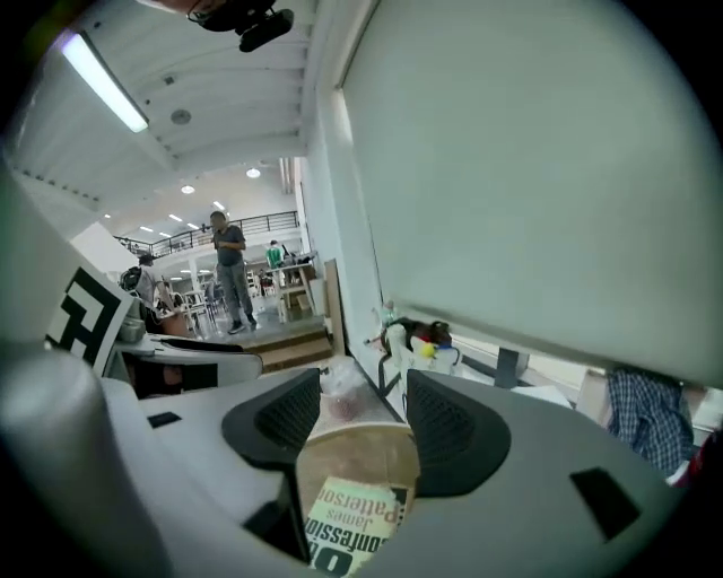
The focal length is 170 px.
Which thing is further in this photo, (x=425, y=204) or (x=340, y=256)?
(x=340, y=256)

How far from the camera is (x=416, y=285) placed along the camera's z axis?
81.0 cm

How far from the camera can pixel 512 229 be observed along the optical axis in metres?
0.34

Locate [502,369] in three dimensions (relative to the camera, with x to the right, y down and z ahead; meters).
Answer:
(0.490, 0.285, 0.447)

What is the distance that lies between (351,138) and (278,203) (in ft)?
20.53

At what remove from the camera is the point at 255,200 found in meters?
5.72

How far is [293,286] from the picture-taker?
2353mm

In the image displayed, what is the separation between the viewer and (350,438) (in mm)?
411

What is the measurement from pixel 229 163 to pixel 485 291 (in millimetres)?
2990

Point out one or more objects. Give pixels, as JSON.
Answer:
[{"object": "book", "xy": [353, 515]}]

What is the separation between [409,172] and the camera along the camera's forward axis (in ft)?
2.17

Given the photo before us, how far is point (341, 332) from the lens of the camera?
1.63 metres

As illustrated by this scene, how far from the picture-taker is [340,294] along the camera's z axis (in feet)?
5.10

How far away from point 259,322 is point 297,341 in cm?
112.8

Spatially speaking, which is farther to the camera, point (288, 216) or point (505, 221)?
point (288, 216)

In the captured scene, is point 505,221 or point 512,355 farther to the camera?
point 512,355

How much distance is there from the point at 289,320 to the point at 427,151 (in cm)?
263.5

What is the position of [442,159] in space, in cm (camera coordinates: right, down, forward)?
(29.5, -44.9, 48.5)
